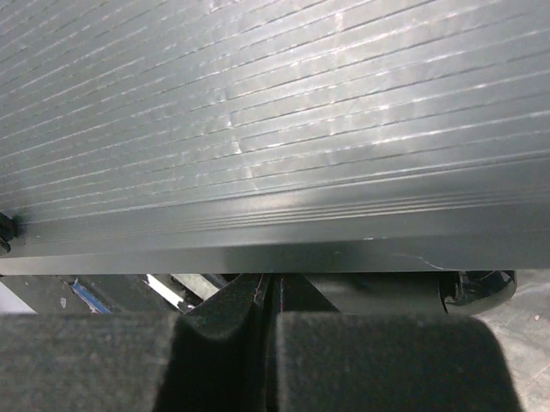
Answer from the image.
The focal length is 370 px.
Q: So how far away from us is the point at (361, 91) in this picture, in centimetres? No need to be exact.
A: The depth is 6cm.
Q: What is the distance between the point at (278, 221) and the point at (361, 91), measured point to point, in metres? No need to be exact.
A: Best guess: 0.03m.
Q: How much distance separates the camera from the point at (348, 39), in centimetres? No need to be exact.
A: Depth: 6cm.
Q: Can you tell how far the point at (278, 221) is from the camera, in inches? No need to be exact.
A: Its depth is about 3in.
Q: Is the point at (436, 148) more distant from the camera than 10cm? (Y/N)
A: N
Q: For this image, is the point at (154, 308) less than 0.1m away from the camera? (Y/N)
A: N
